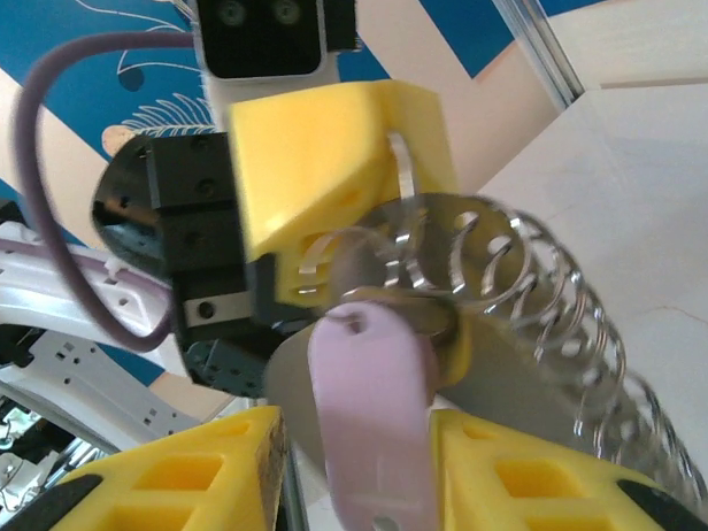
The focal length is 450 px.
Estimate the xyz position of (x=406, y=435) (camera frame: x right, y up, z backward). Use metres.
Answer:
(0.009, -0.029, -0.078)

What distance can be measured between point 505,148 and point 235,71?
75.7 centimetres

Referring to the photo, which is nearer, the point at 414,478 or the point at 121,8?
the point at 414,478

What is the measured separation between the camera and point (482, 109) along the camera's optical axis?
0.79m

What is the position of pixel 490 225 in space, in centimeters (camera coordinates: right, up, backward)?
(2.6, 0.8, -8.6)

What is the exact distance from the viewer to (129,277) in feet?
0.94

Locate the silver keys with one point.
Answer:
(606, 370)

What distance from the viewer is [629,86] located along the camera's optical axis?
690 mm

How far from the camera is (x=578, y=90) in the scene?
78.9 centimetres

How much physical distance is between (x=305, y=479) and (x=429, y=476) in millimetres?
529

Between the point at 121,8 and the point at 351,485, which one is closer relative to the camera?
the point at 351,485

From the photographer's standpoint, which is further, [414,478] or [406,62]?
[406,62]

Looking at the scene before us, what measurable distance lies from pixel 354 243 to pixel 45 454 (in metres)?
1.51

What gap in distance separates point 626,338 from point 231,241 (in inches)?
15.01

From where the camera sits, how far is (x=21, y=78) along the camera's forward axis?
0.62 m

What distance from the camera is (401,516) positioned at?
0.08m

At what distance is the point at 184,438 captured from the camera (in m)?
0.07

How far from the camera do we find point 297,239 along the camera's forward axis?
0.09 m
